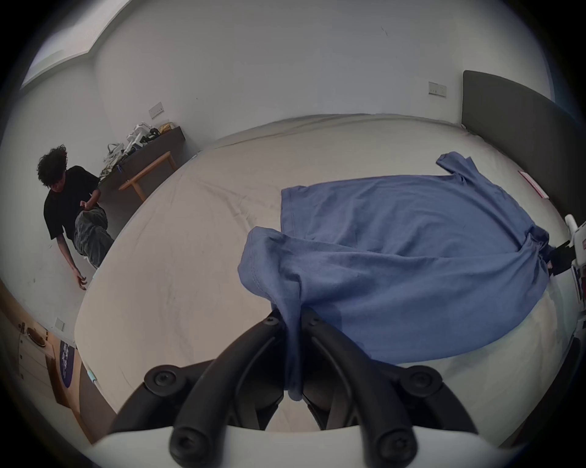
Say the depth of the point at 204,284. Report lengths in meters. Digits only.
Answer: 0.255
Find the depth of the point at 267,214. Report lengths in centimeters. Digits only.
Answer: 34.6
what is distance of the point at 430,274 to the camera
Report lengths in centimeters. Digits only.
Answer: 16.4
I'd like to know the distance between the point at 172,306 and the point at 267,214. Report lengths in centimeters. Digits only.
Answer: 25.1
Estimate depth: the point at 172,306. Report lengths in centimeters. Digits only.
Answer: 23.2
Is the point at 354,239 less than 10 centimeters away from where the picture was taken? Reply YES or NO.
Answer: NO
